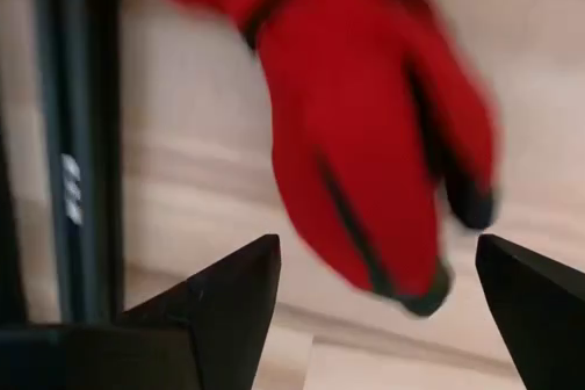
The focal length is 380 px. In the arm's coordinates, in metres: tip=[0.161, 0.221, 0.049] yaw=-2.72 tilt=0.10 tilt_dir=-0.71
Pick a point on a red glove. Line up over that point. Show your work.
Red glove: pixel (382, 120)
Where the gripper would land: (382, 254)
Offset right in the image ≈ -0.001 m
Offset up in the image ≈ 0.039 m
Image right, in the arm's axes = (cos(yaw), sin(yaw)) = (cos(-2.72), sin(-2.72)) = (-0.912, -0.409)
Image up, in the arm's axes = (-sin(yaw), cos(yaw)) = (0.409, -0.912)
Move = offset right * image right + offset up * image up = -0.001 * (-0.912, -0.409) + 0.039 * (0.409, -0.912) = (0.017, -0.035) m
New position = tip + move = (0.161, 0.221) + (0.017, -0.035) = (0.178, 0.186) m
Distance to move = sqrt(0.017^2 + (-0.035)^2) = 0.039 m
Lined up before moving (within 0.02 m)? 0.039 >= 0.02, so no
